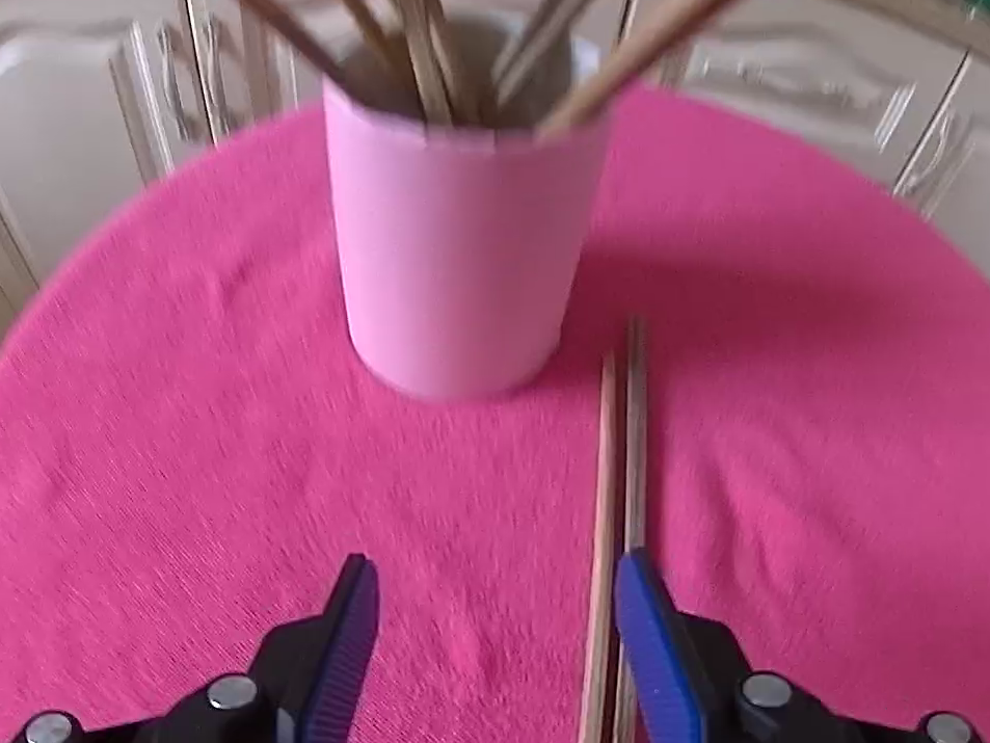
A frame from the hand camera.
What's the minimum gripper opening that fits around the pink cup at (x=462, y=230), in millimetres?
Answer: roughly 71mm
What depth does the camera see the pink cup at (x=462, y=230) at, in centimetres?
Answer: The pink cup at (x=462, y=230) sits about 15.7cm away.
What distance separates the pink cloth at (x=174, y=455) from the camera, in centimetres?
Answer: Depth: 19.8cm.
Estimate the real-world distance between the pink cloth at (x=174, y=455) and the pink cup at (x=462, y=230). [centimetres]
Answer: Best guess: 12.4cm.
